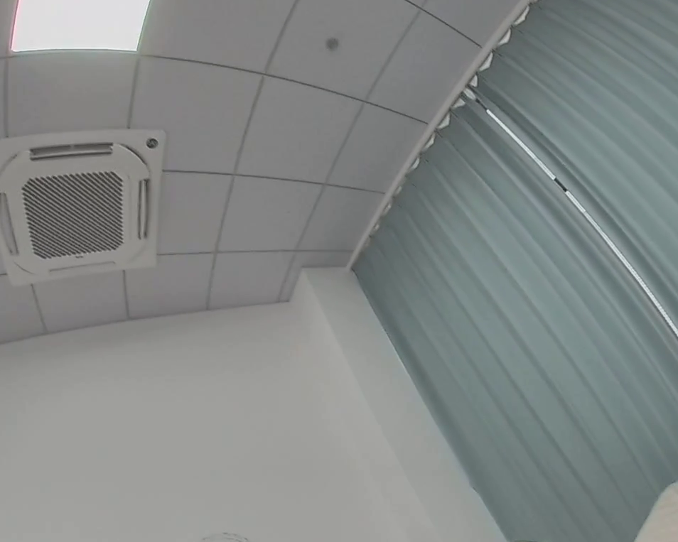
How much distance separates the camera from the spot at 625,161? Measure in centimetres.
About 139.7cm.
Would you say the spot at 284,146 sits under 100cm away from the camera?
No.
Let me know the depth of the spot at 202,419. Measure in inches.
About 92.5in.
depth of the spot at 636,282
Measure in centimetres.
About 131.6cm.
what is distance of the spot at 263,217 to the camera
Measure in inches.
About 103.2in.
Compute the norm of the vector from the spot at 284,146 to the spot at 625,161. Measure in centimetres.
About 182.8cm.
